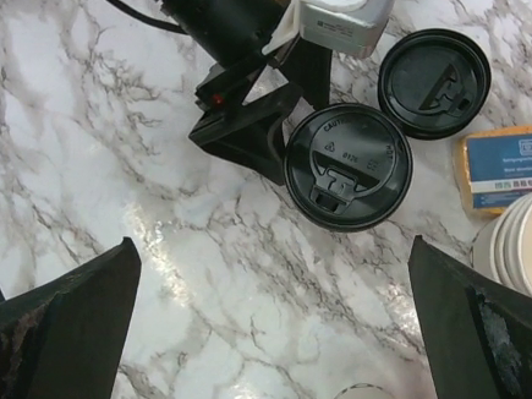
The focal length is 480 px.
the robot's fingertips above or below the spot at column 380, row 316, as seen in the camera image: Above.
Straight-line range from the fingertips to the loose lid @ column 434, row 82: 31.8cm.
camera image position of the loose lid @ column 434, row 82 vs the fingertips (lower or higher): Higher.
